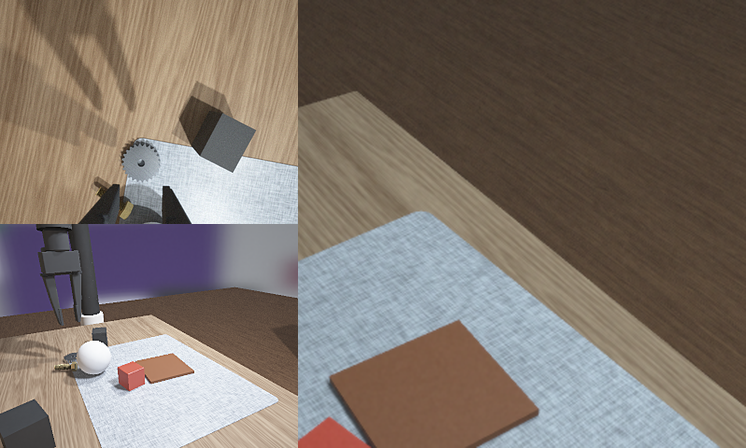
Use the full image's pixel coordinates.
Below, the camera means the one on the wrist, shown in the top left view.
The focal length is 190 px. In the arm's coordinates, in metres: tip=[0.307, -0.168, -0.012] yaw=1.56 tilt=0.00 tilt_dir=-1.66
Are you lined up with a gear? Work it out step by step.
Gear: at (138, 168)
Where the gripper would land: (145, 162)
Gap right in the picture: about -0.009 m
Gap up in the picture: about -0.008 m
Picture right, in the arm's axes = (cos(yaw), sin(yaw)) = (cos(1.56), sin(1.56)) = (0.011, 1.000)
Picture up, in the arm's axes = (-sin(yaw), cos(yaw)) = (-1.000, 0.011)
Move = gap right * picture right + gap up * picture up = -0.009 * (0.011, 1.000) + (-0.008) * (-1.000, 0.011) = (0.008, -0.009) m
New position = tip + move = (0.307, -0.168) + (0.008, -0.009) = (0.315, -0.177) m
Length of the move = sqrt(0.008^2 + (-0.009)^2) = 0.012 m
Lined up (within 0.02 m)? 0.012 < 0.02, so yes
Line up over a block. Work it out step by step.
Block: at (222, 140)
Where the gripper would land: (145, 162)
Gap right in the picture: about 0.078 m
Gap up in the picture: about 0.038 m
Picture right, in the arm's axes = (cos(yaw), sin(yaw)) = (cos(1.56), sin(1.56)) = (0.011, 1.000)
Picture up, in the arm's axes = (-sin(yaw), cos(yaw)) = (-1.000, 0.011)
Move = gap right * picture right + gap up * picture up = 0.078 * (0.011, 1.000) + 0.038 * (-1.000, 0.011) = (-0.037, 0.078) m
New position = tip + move = (0.307, -0.168) + (-0.037, 0.078) = (0.270, -0.090) m
Length of the move = sqrt((-0.037)^2 + 0.078^2) = 0.086 m
Lined up before moving (within 0.02 m)? 0.086 >= 0.02, so no
